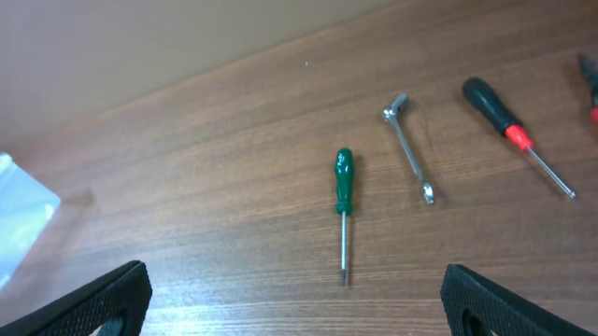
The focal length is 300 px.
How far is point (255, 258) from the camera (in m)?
0.280
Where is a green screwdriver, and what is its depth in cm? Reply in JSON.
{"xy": [343, 168], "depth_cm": 28.9}
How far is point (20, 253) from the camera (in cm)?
41.6
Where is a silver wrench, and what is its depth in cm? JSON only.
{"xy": [391, 111], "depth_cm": 32.2}
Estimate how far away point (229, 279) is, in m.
0.275
